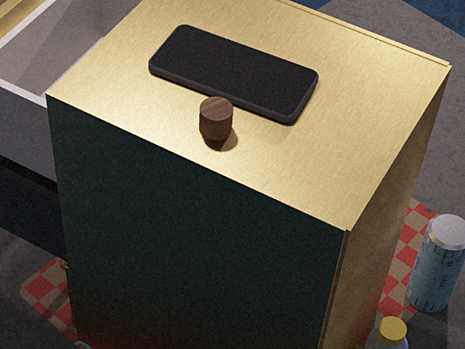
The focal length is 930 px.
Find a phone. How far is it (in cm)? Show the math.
Position in the image: (234, 72)
Edges: (161, 44), (307, 99)
Span in the image = √((307 − 161)² + (99 − 44)²) = 156 px
Real span ≈ 14.1 cm
Distance from the camera = focal length × real span ÷ span in the image = 930 × 14.1 ÷ 156 = 84.1 cm
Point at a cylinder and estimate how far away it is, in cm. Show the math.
Position in the image: (216, 118)
Edges: (216, 97), (216, 139)
Span in the image = 139 − 97 = 42 px
Real span ≈ 3.5 cm
Distance from the camera = focal length × real span ÷ span in the image = 930 × 3.5 ÷ 42 = 77.5 cm
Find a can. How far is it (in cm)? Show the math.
Position in the image: (437, 263)
Edges: (417, 255), (460, 270)
Span in the image = √((460 − 417)² + (270 − 255)²) = 46 px
Real span ≈ 5.2 cm
Distance from the camera = focal length × real span ÷ span in the image = 930 × 5.2 ÷ 46 = 105.1 cm
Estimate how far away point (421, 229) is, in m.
1.228
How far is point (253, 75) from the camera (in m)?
0.810
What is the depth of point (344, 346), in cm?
99.6
